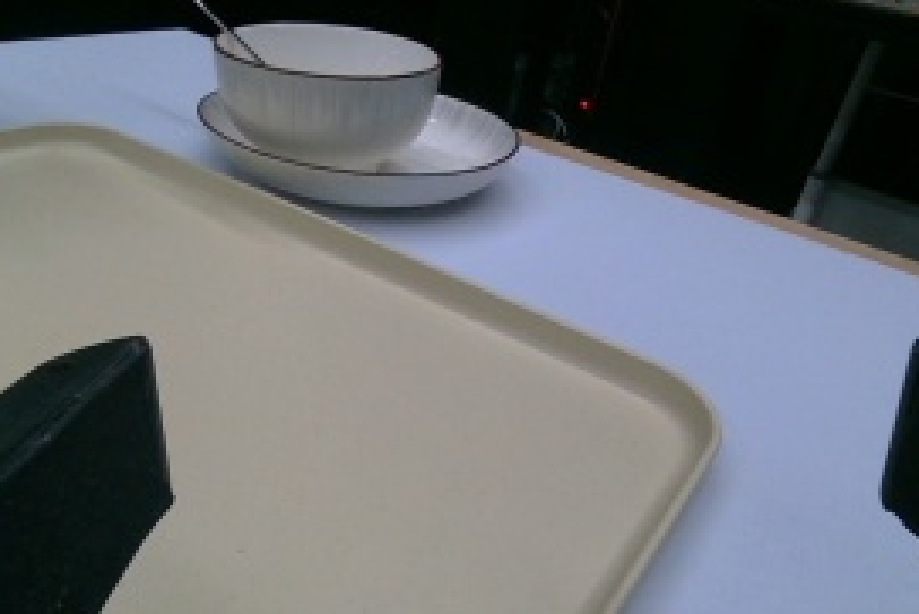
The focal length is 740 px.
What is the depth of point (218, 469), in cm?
21.0
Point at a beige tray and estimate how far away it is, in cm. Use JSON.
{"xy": [439, 459], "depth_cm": 22.5}
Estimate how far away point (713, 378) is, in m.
0.290
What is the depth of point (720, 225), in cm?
43.1
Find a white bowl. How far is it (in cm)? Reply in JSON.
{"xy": [330, 103], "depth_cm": 33.9}
